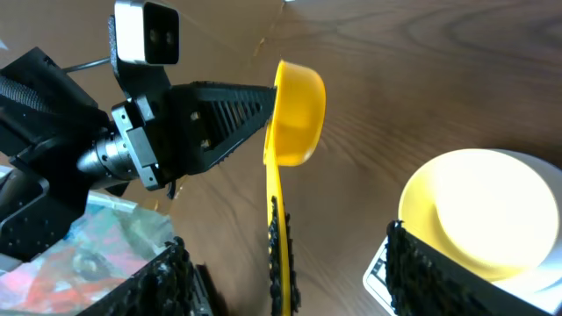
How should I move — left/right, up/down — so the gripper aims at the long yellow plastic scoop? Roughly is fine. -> 10 millimeters right / 22 millimeters up
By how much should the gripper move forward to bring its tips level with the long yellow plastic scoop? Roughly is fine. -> 83 millimeters
